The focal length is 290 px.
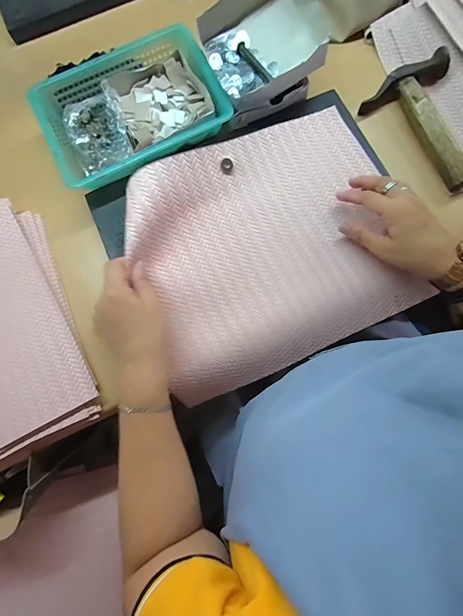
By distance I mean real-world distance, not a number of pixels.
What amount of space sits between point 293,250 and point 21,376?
1.288ft

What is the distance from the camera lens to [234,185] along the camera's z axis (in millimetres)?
400

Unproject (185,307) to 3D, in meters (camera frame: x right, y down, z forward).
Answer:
(-0.059, -0.001, 0.376)

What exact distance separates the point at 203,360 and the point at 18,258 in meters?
0.298

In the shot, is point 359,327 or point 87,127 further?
point 87,127

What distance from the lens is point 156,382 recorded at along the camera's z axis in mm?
318

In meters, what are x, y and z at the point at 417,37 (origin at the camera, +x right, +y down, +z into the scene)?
(0.282, -0.411, 0.447)

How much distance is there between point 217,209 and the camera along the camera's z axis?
0.397 meters

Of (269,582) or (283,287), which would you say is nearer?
(269,582)

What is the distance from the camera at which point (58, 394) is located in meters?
0.375

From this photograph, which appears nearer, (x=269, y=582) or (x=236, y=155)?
(x=269, y=582)

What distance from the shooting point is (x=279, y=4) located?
0.423 metres

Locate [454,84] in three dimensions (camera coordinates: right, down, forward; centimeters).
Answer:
(32.7, -32.9, 43.2)

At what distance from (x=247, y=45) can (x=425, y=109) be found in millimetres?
269

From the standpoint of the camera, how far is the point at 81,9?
0.499 m

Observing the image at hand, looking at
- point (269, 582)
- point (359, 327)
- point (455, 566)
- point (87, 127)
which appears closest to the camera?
point (455, 566)

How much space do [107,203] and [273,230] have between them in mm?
238

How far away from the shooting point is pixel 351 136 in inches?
16.49

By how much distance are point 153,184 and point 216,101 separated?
6.86 inches

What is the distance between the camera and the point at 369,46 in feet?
1.525

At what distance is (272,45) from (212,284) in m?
0.391

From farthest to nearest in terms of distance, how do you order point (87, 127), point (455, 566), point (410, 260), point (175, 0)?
point (175, 0), point (87, 127), point (410, 260), point (455, 566)

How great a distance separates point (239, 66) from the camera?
0.424 meters
